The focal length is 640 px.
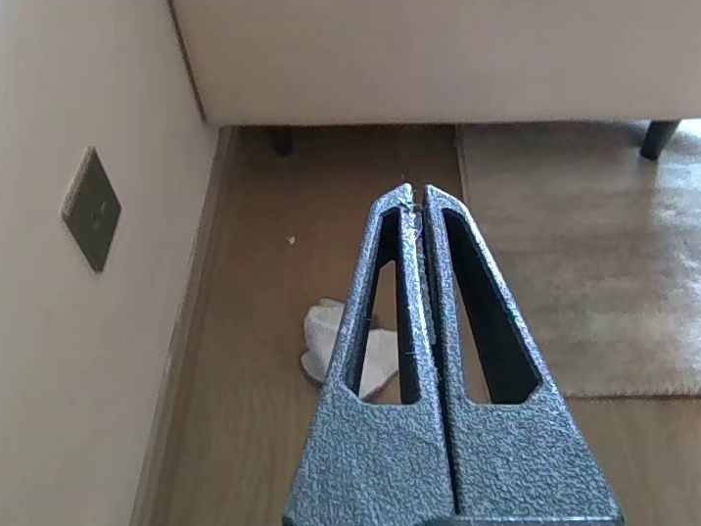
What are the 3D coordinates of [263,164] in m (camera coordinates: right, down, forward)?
(-0.155, -0.176, 1.135)

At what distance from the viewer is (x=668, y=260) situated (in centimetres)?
96.7

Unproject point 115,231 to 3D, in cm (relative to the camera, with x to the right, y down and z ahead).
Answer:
(-23.5, -3.1, 63.9)

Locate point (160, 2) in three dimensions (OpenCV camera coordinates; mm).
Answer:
(-237, -323, 785)

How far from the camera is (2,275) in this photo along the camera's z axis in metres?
0.452

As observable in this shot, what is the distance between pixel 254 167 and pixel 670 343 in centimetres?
72.2

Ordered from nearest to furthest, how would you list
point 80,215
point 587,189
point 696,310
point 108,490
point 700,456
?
point 80,215 < point 108,490 < point 700,456 < point 696,310 < point 587,189

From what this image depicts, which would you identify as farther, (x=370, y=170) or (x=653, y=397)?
(x=370, y=170)

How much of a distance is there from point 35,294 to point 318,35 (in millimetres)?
520

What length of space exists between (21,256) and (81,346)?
0.127m

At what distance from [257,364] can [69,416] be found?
1.190 feet

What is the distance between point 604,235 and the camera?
1001 millimetres

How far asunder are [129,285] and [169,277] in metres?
0.127

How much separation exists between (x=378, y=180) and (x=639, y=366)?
0.503 meters

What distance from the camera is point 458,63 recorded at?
878 mm

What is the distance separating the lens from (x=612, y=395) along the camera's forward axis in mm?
842

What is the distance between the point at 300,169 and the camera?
1.121m

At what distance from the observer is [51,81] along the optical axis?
0.519 meters

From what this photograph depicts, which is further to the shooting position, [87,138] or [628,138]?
[628,138]

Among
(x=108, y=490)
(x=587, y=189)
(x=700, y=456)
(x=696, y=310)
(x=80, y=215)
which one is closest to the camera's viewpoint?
(x=80, y=215)

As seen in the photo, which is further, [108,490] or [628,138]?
[628,138]

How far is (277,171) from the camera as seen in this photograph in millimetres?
1124

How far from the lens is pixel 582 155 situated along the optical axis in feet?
3.636
